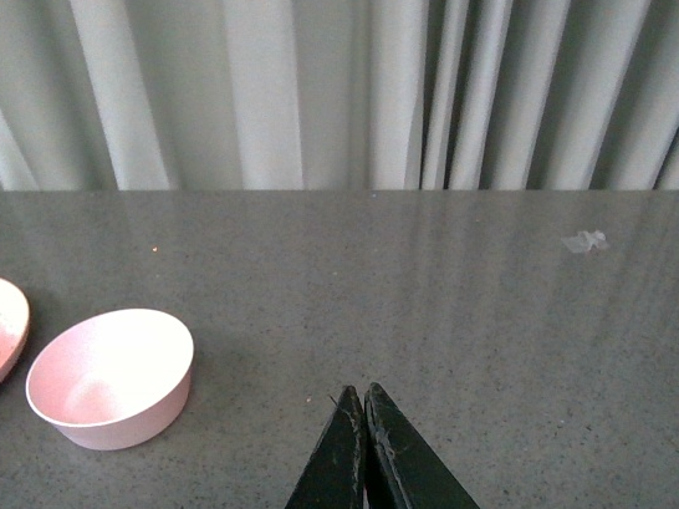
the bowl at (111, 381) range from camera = 40 cm
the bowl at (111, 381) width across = 12 cm
